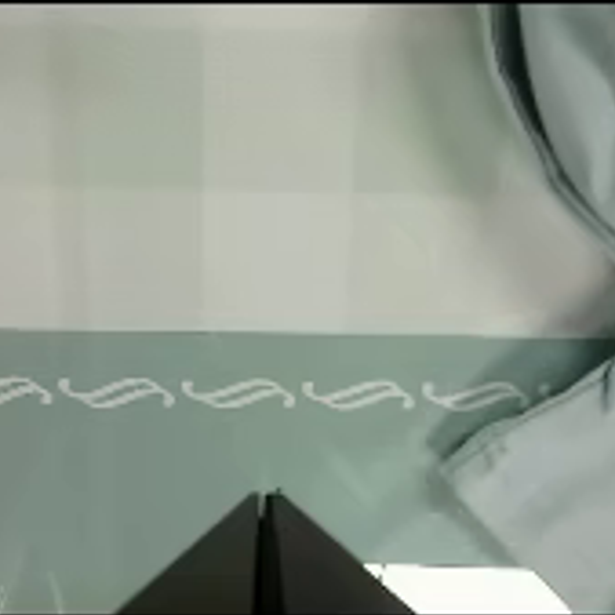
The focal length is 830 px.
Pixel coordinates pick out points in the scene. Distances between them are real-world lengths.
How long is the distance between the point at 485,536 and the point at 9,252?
18.9cm

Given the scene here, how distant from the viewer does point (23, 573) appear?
0.278 m

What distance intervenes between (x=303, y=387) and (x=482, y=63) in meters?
0.112

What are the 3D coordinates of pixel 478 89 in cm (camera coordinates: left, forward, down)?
(-5.0, 25.2, -6.4)

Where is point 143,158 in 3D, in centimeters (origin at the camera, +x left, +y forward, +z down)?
(4.8, 24.7, -4.4)

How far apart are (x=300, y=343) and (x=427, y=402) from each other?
0.048m

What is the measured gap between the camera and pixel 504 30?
0.249m

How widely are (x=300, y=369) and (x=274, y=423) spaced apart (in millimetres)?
21

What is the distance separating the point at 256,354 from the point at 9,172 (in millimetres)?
93

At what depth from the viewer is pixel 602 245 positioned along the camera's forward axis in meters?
0.271

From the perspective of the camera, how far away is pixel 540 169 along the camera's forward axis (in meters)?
0.262

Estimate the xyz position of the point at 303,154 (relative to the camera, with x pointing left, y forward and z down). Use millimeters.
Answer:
(1, 252, -46)

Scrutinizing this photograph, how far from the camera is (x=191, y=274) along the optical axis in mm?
259

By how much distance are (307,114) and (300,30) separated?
0.91 inches

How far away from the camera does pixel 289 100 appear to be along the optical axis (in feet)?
0.810

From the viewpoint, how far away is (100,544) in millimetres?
279

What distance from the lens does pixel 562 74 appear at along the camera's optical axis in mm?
252

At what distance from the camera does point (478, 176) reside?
26.0 centimetres
